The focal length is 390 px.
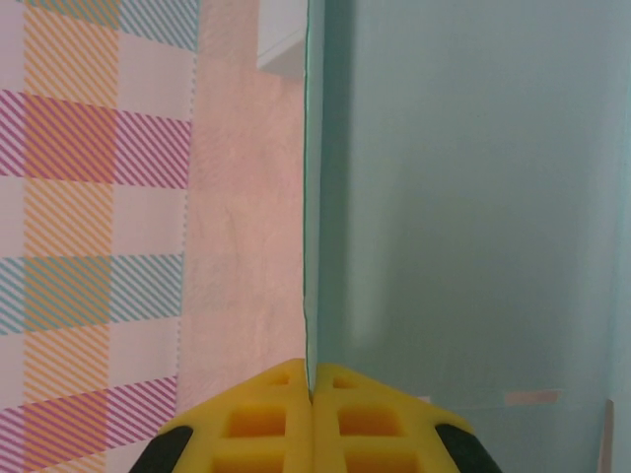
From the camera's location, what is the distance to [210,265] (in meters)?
0.417

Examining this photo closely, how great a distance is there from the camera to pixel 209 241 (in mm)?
419

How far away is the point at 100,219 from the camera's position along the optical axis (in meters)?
0.459

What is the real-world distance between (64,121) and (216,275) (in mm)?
243

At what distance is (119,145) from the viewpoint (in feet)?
1.505

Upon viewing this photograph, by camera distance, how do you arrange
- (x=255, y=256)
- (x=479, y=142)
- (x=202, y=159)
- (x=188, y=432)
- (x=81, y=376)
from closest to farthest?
(x=188, y=432) → (x=479, y=142) → (x=255, y=256) → (x=202, y=159) → (x=81, y=376)

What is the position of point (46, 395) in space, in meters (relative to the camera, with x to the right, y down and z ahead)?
(-0.313, 0.188, 0.456)

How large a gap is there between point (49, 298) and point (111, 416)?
0.591ft

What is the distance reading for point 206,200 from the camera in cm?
42.8

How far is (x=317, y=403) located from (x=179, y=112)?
492 millimetres

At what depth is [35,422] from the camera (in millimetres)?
454

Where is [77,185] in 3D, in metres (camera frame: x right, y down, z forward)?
(-0.267, -0.060, 0.440)

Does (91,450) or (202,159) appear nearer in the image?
(202,159)

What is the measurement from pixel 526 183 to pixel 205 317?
37.4 centimetres

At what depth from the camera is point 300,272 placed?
0.922 ft

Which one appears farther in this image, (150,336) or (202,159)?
(150,336)

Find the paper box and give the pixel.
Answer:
(463,197)

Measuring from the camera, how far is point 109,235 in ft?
1.537
